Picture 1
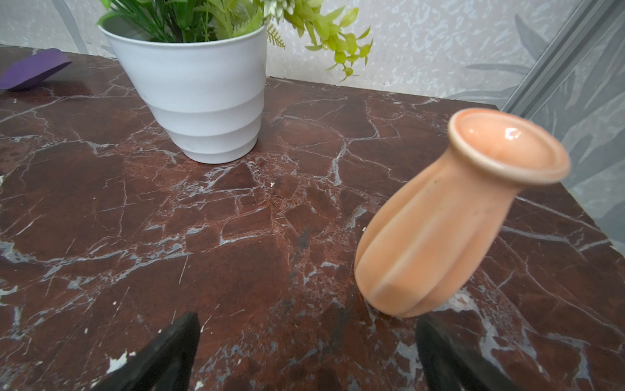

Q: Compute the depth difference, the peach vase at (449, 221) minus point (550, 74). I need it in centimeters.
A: -24.5
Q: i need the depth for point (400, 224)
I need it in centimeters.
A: 11.1
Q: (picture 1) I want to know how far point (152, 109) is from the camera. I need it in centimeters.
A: 19.8
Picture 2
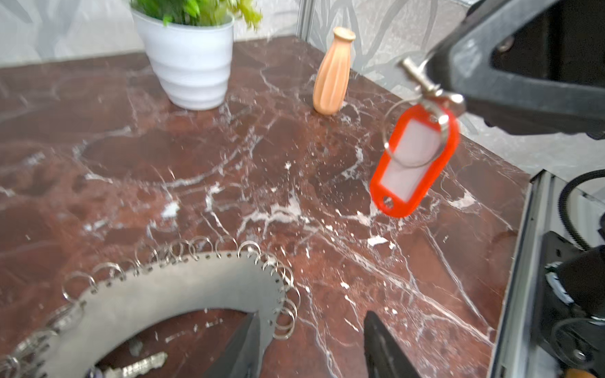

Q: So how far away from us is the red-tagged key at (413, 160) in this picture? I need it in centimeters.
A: 8.7
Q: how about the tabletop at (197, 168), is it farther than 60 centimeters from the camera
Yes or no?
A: no
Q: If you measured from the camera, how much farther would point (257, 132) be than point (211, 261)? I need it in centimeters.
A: 15.4
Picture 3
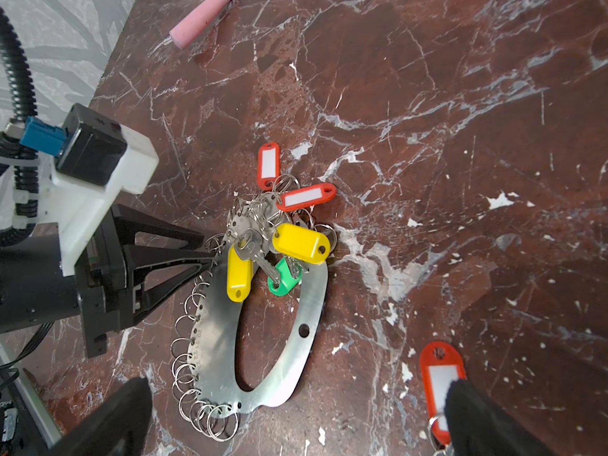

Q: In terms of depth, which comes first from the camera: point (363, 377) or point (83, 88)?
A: point (363, 377)
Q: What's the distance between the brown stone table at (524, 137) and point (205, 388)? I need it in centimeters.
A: 28.6
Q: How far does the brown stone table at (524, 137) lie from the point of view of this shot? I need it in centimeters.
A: 18.5
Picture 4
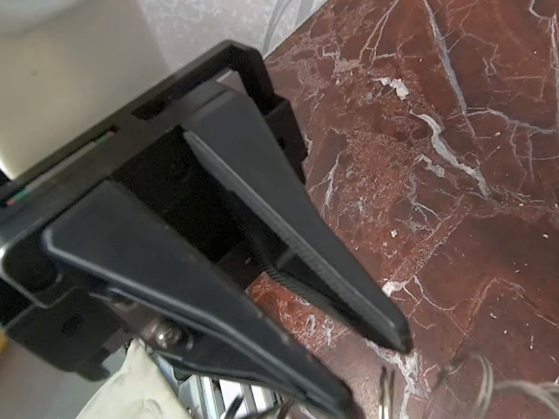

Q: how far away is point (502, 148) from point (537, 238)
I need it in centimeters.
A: 8.2
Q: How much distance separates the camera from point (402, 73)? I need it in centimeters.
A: 44.6
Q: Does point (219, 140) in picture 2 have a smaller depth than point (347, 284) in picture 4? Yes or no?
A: no
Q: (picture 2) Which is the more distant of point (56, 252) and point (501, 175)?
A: point (501, 175)
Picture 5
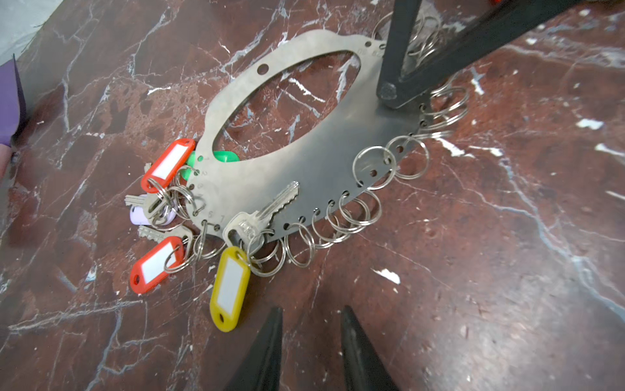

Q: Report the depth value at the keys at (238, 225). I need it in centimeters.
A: 12.8
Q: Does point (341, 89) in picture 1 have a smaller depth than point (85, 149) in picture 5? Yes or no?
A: no
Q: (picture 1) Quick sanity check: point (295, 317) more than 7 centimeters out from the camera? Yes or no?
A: yes
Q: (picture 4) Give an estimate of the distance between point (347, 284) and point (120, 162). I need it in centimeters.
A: 6.9
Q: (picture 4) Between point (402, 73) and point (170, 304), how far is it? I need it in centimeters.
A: 40.2
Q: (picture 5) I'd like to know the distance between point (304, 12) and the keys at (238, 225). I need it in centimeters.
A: 16.3
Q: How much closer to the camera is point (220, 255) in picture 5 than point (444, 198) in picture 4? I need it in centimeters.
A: 20.6
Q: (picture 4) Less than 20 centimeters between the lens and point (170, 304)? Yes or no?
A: yes
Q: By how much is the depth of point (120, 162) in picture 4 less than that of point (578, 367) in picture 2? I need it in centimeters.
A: 8.0
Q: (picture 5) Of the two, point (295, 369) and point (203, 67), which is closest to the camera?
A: point (295, 369)
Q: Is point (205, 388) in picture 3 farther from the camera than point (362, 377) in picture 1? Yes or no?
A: yes
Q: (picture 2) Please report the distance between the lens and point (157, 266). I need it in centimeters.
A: 21.4
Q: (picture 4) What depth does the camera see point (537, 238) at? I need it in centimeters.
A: 28.6
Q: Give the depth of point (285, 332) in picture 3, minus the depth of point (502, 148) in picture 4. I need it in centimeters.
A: -10.5
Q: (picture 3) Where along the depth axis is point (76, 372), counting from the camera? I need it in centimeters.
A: 34.8
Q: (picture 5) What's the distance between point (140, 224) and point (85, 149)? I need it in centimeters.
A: 11.5
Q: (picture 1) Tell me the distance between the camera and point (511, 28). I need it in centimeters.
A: 32.6
